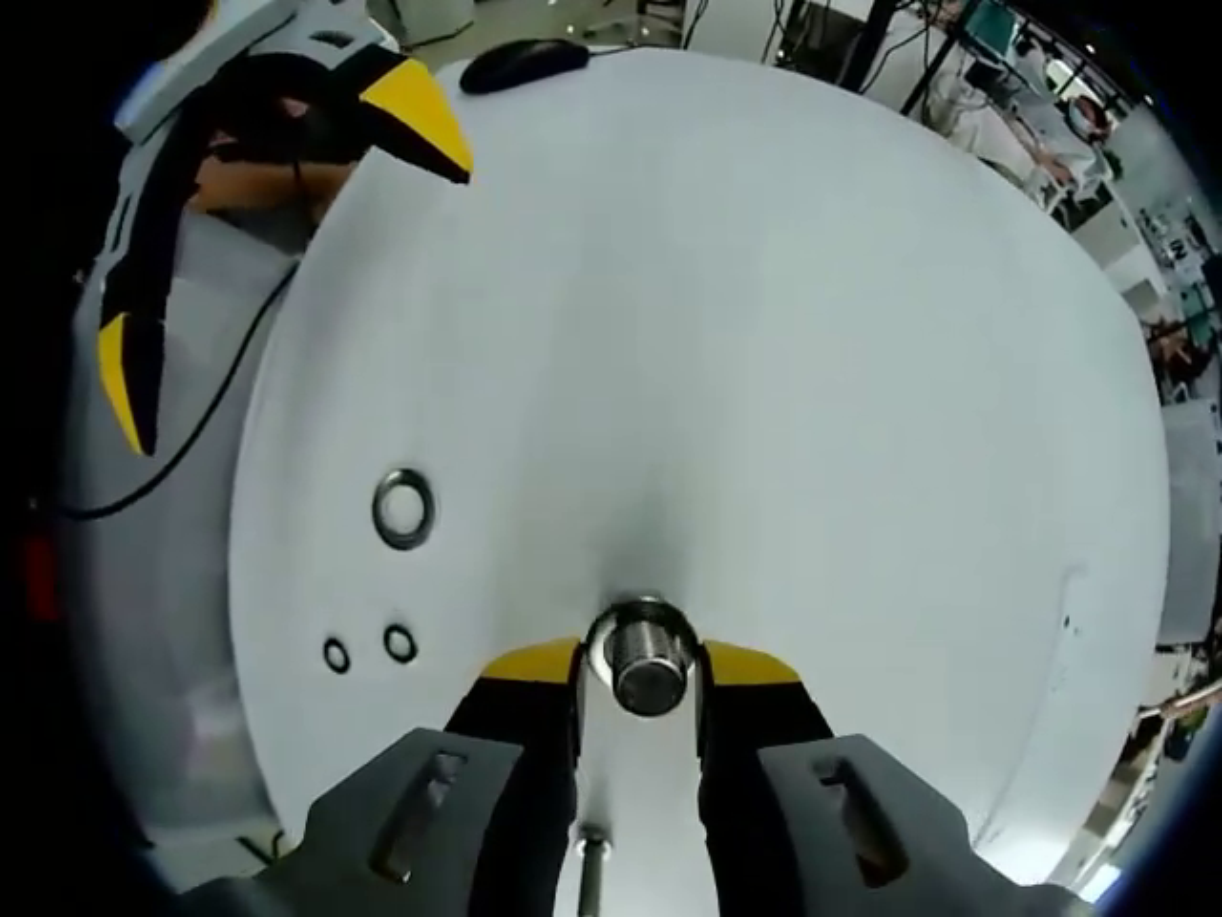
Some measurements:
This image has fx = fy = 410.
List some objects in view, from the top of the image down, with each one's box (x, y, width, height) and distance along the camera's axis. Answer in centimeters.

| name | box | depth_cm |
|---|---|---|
| small black ring | [372, 468, 63, 82] | 16.0 |
| silver metal ring | [586, 594, 113, 101] | 12.8 |

